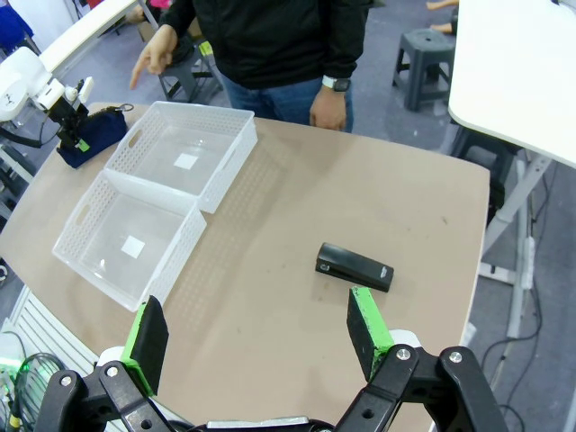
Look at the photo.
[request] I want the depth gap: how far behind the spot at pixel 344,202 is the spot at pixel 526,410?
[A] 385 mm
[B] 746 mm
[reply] [A] 385 mm
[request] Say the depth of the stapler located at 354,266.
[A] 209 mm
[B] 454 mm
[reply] [B] 454 mm
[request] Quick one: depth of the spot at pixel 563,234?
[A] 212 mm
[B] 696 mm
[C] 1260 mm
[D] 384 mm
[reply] [C] 1260 mm
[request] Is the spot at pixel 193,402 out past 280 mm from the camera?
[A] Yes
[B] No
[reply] [A] Yes
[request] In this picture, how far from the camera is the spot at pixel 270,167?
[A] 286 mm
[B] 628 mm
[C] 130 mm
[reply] [B] 628 mm
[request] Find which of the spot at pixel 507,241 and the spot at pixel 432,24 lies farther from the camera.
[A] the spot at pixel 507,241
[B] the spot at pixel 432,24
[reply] [B] the spot at pixel 432,24
